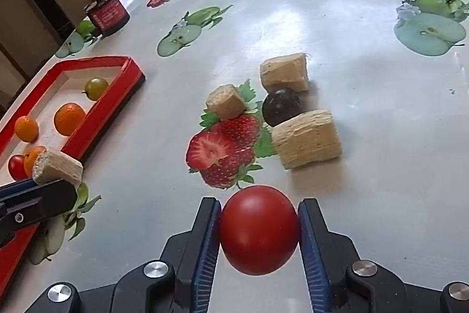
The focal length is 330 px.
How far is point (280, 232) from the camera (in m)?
0.10
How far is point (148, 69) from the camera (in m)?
0.34
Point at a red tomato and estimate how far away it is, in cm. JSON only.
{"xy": [259, 229], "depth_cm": 10.3}
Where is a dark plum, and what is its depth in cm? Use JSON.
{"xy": [282, 106], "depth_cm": 20.7}
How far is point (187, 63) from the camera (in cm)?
31.9
